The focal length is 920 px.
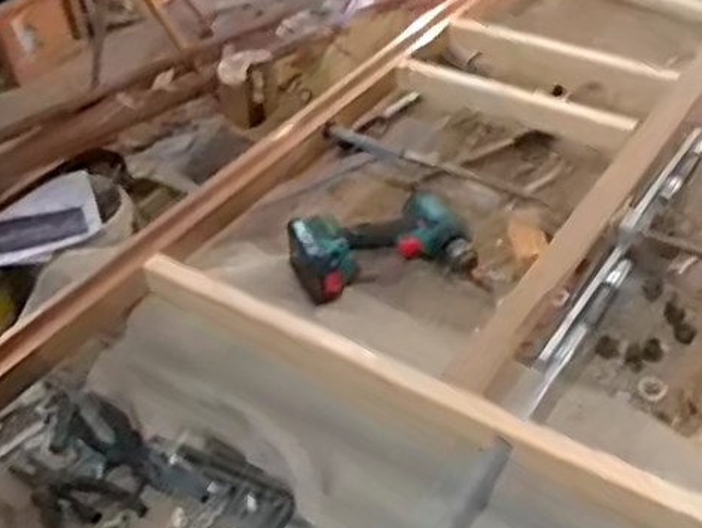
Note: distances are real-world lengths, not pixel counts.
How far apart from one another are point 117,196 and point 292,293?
148.6 centimetres

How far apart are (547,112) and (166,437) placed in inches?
32.10

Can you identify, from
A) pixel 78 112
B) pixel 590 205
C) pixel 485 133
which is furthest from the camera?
pixel 78 112

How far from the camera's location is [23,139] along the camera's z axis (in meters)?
2.656

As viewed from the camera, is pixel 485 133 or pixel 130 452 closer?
pixel 130 452

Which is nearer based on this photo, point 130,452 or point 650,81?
point 130,452

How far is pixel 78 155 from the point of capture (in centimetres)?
267.0

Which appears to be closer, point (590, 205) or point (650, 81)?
point (590, 205)

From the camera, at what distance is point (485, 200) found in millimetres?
1384

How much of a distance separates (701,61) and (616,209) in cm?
39.4

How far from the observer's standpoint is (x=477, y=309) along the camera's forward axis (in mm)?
1223

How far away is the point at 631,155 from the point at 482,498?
531 mm

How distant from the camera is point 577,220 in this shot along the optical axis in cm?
113.3

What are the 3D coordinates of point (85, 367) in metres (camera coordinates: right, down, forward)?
(-0.319, 0.124, 1.197)

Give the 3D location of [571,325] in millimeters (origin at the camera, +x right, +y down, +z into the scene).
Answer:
(251, 71, 1032)

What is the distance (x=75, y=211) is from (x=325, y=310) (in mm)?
1430

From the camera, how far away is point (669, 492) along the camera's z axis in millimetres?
897

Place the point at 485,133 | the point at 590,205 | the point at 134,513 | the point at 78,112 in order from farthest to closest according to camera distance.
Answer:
the point at 78,112, the point at 485,133, the point at 590,205, the point at 134,513

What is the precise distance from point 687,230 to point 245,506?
727 mm

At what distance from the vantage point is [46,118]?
2679mm

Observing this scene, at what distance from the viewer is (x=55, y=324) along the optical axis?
110.3cm

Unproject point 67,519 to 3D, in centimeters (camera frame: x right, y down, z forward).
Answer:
(-29.5, 26.9, 105.4)

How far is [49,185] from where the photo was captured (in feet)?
8.515
